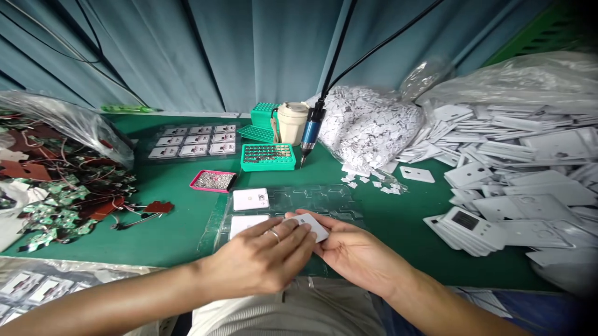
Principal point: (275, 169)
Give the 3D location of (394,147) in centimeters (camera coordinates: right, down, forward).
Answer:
(29.5, -7.2, 36.5)

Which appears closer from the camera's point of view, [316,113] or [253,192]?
[316,113]

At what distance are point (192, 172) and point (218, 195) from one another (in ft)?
0.381

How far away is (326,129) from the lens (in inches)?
15.93

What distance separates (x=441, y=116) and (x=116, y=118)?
1.100m

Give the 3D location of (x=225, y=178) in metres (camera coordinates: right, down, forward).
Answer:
(-0.121, 0.032, 0.359)

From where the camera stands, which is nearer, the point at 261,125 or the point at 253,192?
the point at 253,192

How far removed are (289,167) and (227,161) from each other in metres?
0.176

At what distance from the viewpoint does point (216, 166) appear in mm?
397

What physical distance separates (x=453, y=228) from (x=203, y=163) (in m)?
0.538

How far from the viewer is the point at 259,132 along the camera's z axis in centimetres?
50.0

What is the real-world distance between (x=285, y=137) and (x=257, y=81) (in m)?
0.308

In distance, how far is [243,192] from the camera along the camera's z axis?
1.011 feet

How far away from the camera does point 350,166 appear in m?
0.384

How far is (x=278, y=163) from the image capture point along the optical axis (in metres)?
0.359

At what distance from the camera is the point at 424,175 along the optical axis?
0.378m

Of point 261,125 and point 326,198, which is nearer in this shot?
point 326,198

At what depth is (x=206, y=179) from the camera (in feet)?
1.188

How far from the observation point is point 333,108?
15.28 inches

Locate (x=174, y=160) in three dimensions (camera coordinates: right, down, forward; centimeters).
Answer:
(-27.3, -2.9, 40.2)

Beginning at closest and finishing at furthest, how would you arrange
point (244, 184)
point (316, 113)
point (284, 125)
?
point (316, 113)
point (244, 184)
point (284, 125)

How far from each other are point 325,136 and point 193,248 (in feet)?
1.462

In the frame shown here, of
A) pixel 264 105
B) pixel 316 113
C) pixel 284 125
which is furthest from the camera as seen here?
pixel 264 105
